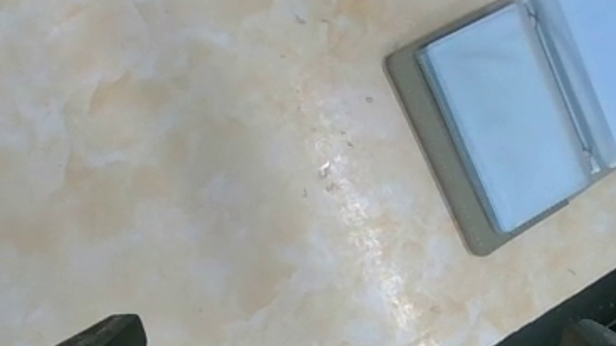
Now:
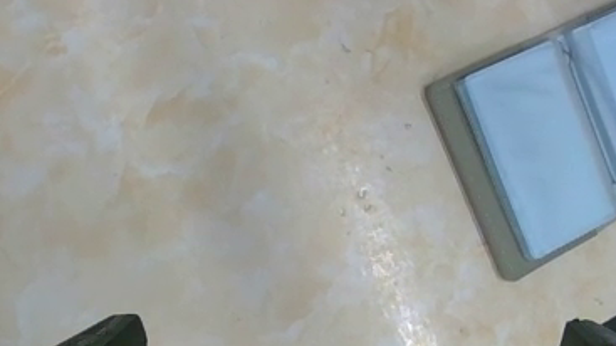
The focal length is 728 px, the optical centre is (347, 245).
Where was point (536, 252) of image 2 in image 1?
[506, 225]
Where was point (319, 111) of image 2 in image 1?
[275, 88]
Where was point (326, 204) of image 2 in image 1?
[286, 185]
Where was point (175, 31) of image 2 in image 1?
[115, 7]
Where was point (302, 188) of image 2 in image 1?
[261, 170]
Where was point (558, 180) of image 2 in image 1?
[526, 150]
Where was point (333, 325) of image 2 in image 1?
[299, 310]
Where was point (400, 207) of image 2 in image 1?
[364, 185]
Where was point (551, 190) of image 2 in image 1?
[520, 160]
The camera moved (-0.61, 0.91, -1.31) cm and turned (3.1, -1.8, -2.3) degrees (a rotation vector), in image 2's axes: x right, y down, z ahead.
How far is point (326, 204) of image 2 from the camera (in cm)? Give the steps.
Match in image 1: (286, 185)
Lens distortion: small
Without the rotation = (286, 185) rotated by (-3.1, 1.8, 2.3) degrees = (311, 223)
Shift in y = 223 - 204 = 19 px
Pixels from centre = 223 - 245 = -22 px
Depth = (focal length * move down - pixels from centre * move ahead) / shift = (728 * 0.91 - (-22) * (-1.31)) / 19 = (662.48 - 28.82) / 19 = 633.66 / 19 = 33.4 cm
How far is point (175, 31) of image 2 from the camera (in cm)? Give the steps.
Match in image 1: (115, 7)
Lens distortion: small
Without the rotation = (115, 7) rotated by (-3.1, 1.8, 2.3) degrees = (152, 43)
Shift in x = 152 - 175 = -23 px
Pixels from centre = 152 - 347 = -195 px
Depth = (focal length * move right - pixels from centre * move ahead) / shift = (728 * (-0.61) - (-195) * (-1.31)) / (-23) = (-444.08 - 255.45) / (-23) = -699.53 / (-23) = 30.4 cm
